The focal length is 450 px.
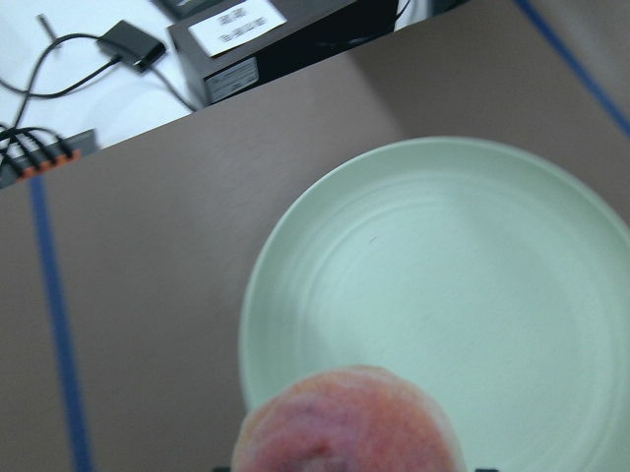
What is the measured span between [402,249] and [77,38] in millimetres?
484

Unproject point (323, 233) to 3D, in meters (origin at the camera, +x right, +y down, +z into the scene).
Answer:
(0.005, -0.001, 0.289)

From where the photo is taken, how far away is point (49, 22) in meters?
0.548

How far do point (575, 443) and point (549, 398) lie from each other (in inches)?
0.95

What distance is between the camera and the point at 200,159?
329 millimetres

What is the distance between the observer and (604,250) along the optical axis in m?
0.270

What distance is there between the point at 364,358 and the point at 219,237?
122mm

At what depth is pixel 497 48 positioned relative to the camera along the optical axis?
366 mm

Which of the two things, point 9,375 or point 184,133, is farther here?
point 184,133

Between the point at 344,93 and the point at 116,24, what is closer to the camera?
the point at 344,93

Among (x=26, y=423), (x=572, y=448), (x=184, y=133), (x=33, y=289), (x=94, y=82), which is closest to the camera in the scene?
(x=572, y=448)

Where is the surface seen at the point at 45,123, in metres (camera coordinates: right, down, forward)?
(-0.289, -0.119, 0.486)

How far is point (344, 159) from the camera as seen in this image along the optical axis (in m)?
0.325

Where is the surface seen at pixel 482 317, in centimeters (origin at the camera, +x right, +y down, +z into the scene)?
(10.0, 4.9, 27.0)

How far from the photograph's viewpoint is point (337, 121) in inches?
13.37

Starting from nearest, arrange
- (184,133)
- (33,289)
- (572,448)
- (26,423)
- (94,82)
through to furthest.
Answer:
(572,448), (26,423), (33,289), (184,133), (94,82)

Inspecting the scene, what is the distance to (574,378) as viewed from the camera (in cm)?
25.1

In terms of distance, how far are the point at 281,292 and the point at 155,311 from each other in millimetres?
81

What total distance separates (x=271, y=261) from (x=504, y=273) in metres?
0.143

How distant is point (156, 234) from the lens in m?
0.304

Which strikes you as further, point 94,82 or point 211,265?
point 94,82

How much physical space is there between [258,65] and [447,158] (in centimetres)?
22.1

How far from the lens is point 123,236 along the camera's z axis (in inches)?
11.98
